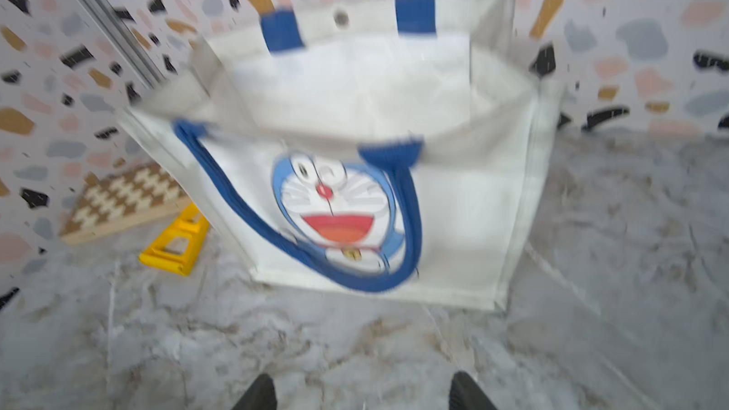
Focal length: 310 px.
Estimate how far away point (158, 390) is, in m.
0.358
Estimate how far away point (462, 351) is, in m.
0.309
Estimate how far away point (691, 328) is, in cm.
27.6
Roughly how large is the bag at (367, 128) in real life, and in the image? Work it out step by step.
Actual span ≈ 31.1 cm
Opposite edges: (142, 100), (550, 151)
Span in pixels = √((550 - 142)² + (151 - 100)²) = 411 px
